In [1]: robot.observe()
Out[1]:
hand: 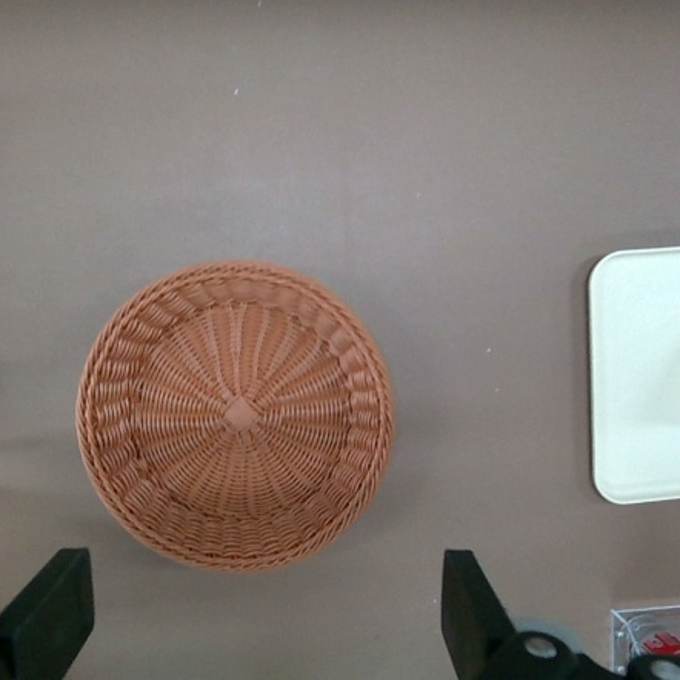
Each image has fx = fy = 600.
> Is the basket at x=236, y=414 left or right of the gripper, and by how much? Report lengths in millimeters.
65 to the left
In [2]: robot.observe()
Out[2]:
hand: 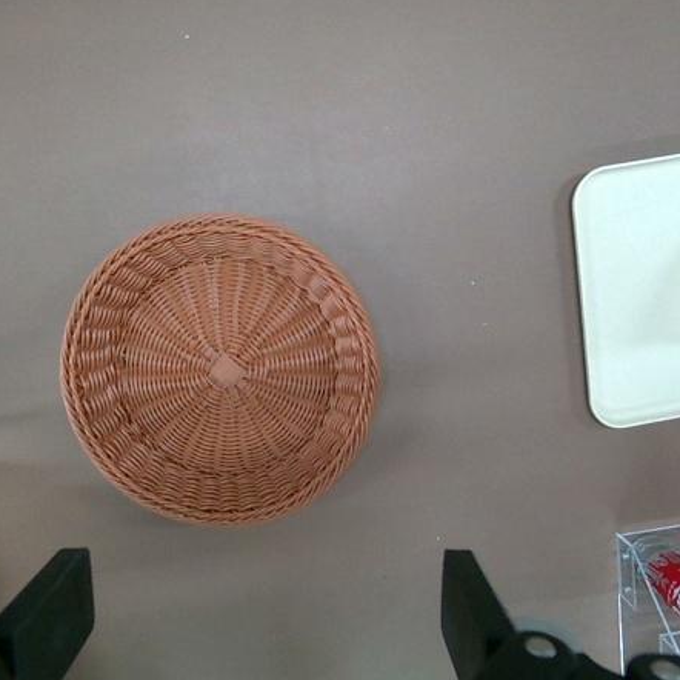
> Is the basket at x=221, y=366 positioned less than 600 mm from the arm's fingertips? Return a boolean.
True
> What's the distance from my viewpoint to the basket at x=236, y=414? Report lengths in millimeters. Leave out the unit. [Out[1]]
595
